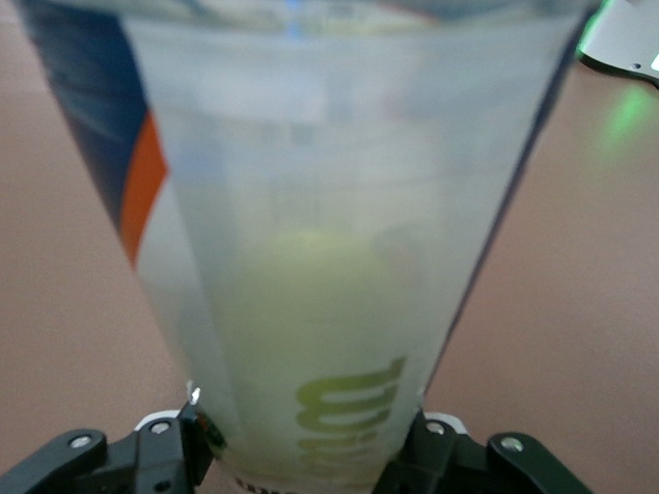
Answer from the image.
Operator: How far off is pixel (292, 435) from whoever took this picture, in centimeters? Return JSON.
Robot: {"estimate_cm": 9.9}
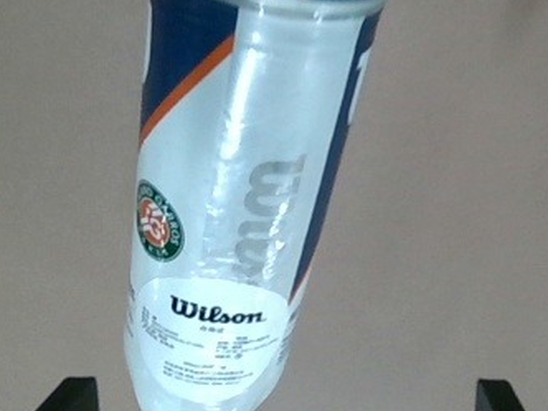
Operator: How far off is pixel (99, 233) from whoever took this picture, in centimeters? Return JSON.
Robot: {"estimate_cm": 32.0}
